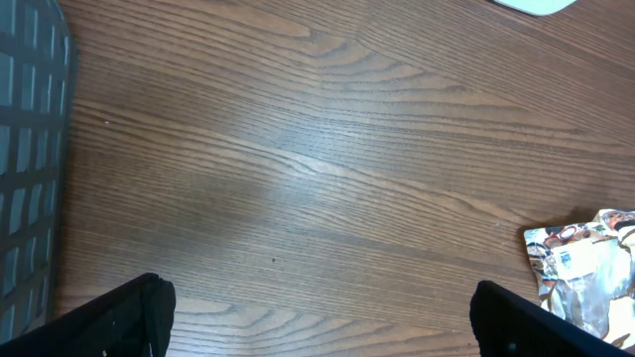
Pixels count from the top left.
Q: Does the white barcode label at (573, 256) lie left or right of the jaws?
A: Right
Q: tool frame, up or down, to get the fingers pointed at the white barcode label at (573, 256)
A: Down
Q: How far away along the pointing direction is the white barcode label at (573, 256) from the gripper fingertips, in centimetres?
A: 22.8 centimetres
